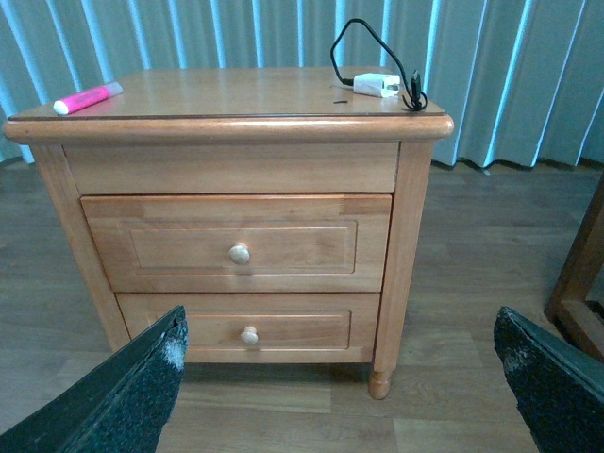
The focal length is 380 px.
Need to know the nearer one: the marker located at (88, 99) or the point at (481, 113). The marker located at (88, 99)
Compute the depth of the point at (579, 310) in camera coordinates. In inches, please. 29.4 inches
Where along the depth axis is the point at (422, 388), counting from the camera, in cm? 67.5 centimeters
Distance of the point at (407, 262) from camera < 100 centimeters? Yes
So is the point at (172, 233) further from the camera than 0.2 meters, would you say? Yes
